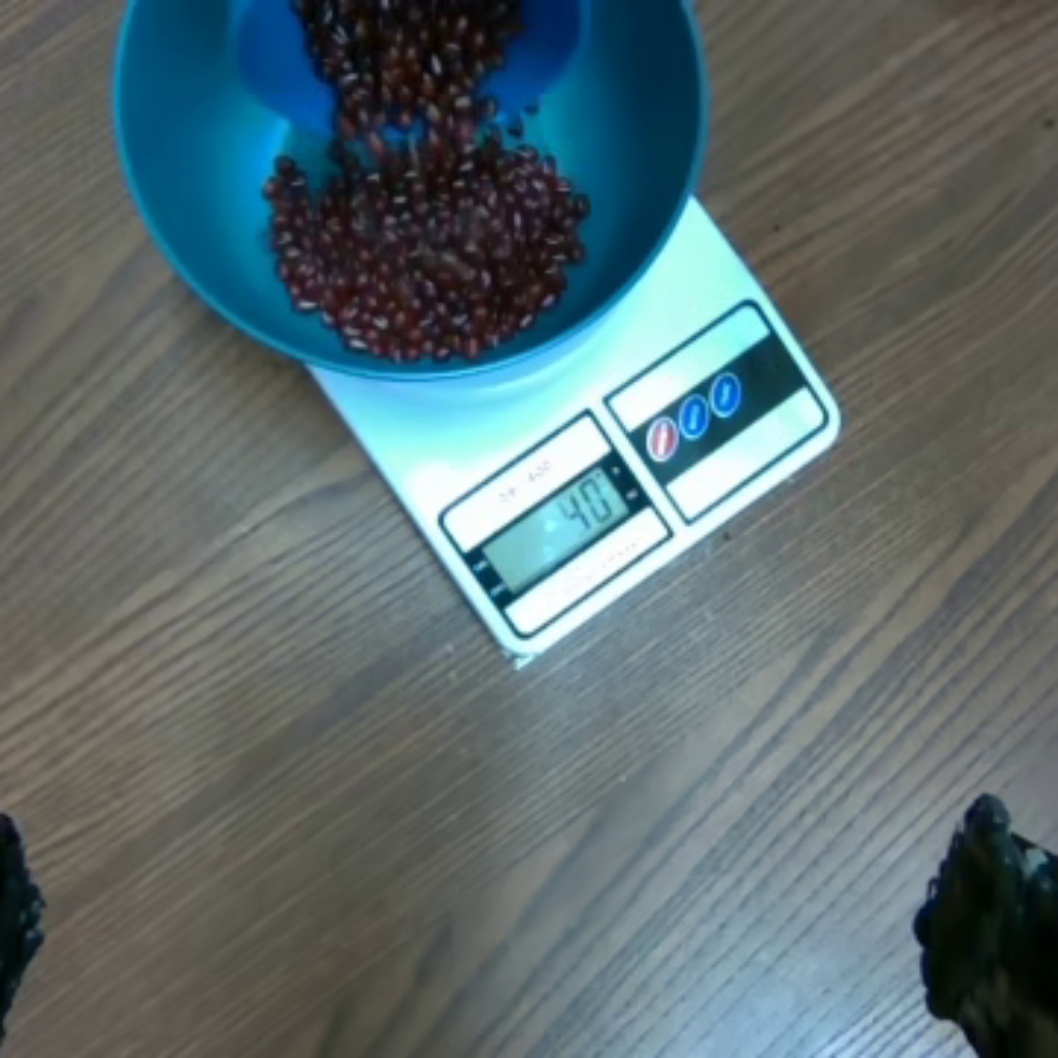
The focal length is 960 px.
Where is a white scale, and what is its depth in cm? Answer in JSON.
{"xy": [571, 465], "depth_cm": 34.5}
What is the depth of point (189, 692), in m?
0.352
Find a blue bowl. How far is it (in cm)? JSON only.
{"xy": [618, 127], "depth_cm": 32.2}
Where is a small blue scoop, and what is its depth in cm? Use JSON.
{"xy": [271, 42], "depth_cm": 32.1}
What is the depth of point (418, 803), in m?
0.352
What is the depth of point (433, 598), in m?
0.359
